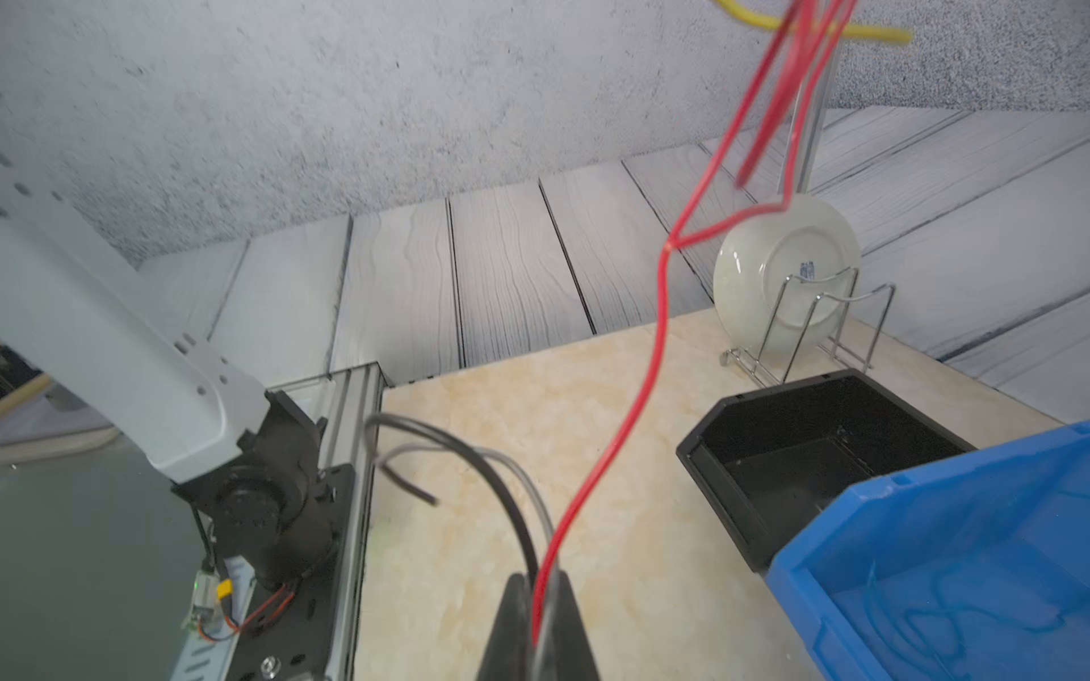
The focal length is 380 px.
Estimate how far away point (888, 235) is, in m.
0.509
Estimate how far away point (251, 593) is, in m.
0.325
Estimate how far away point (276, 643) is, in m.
0.288
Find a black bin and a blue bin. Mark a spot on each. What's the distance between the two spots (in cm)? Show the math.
Black bin: pixel (789, 443), depth ≈ 37.5 cm
Blue bin: pixel (933, 580), depth ≈ 27.6 cm
Offset in the image plane ≈ 8.3 cm
Depth offset = 37.5 - 27.6 = 9.9 cm
Total distance = √(offset in the image plane² + depth offset²) = √(8.3² + 9.9²) = 12.9 cm
